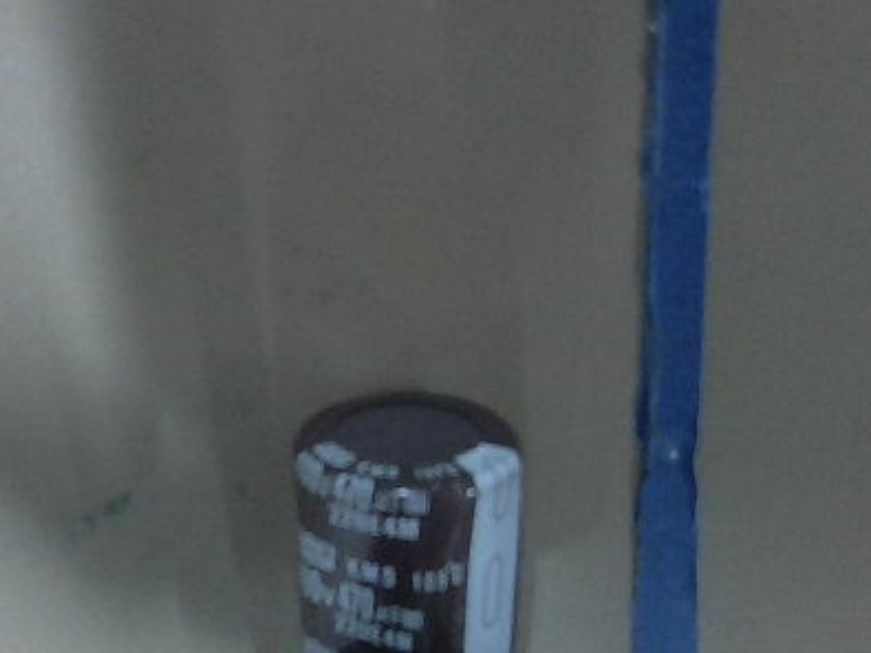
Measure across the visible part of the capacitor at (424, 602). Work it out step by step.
Actual span ≈ 2.9 cm
Edge pixels: (303, 602), (514, 602)
Span in the image = 514 - 303 = 211 px
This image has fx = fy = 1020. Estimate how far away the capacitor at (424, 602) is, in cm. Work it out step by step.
Depth = focal length × actual span / span in the image = 1020 × 2.9 / 211 = 14.0 cm
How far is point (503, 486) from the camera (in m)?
0.134
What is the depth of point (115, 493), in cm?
15.5
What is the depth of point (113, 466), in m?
0.154
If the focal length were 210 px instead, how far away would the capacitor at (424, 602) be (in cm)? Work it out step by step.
Depth = focal length × actual span / span in the image = 210 × 2.9 / 211 = 2.9 cm
